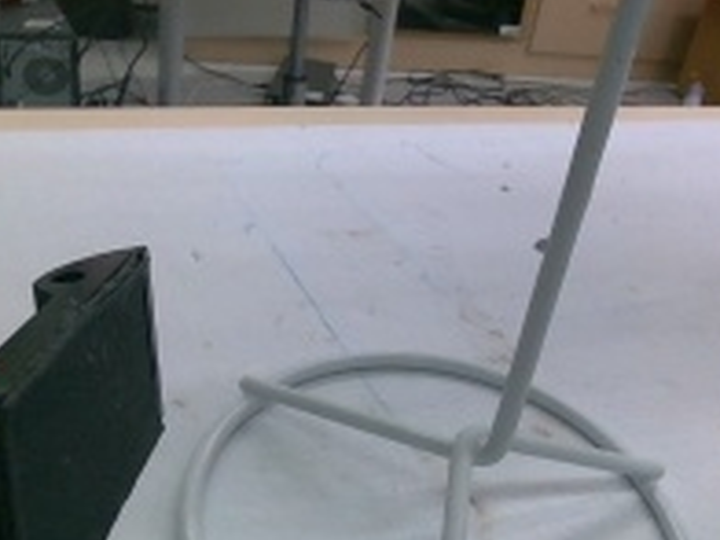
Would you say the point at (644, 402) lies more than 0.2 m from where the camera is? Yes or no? Yes.
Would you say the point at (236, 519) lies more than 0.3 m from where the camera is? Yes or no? No.
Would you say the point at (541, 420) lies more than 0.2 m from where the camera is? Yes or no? Yes.
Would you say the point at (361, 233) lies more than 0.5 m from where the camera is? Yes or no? No.
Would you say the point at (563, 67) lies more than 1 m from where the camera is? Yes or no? Yes.
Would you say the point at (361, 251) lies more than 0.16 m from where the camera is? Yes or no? Yes.
